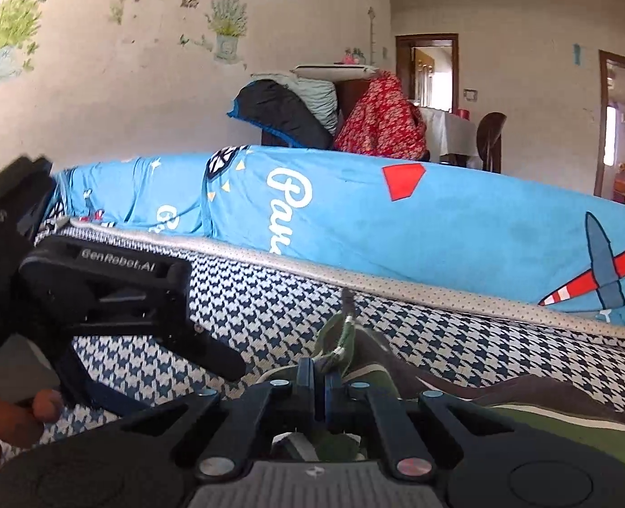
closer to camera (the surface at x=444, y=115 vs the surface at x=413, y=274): The surface at x=413, y=274.
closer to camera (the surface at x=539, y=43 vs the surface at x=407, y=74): The surface at x=539, y=43.
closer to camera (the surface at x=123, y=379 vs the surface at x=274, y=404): The surface at x=274, y=404.
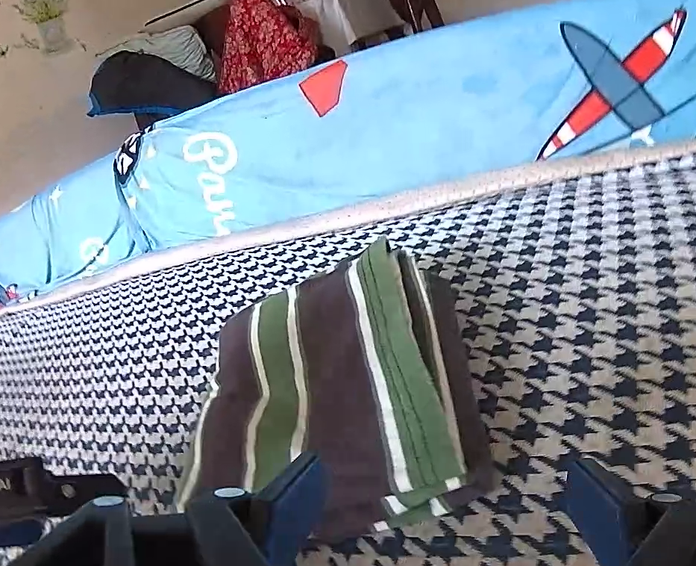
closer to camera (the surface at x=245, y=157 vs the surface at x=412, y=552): The surface at x=412, y=552.
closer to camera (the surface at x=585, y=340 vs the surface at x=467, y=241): The surface at x=585, y=340.
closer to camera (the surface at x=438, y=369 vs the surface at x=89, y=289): The surface at x=438, y=369.
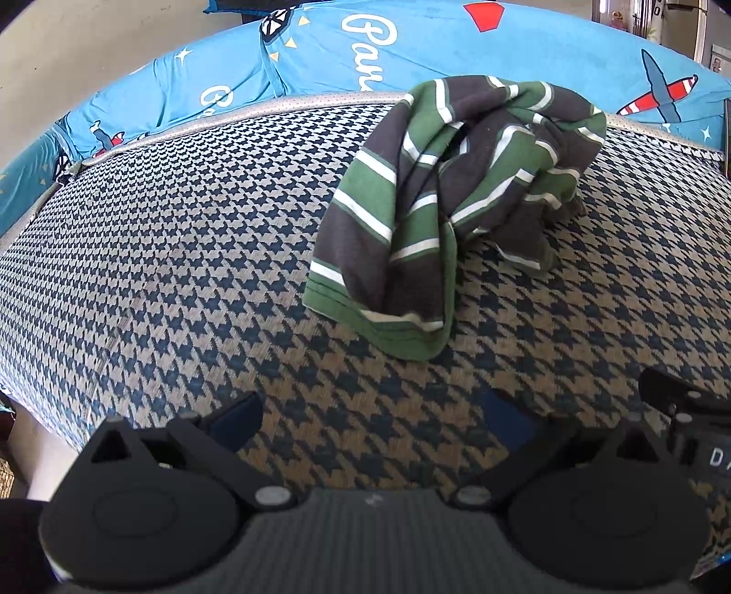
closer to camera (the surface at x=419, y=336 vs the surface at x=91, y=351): The surface at x=419, y=336.
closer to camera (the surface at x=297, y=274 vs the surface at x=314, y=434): The surface at x=314, y=434.
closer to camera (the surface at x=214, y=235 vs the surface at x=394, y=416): The surface at x=394, y=416.
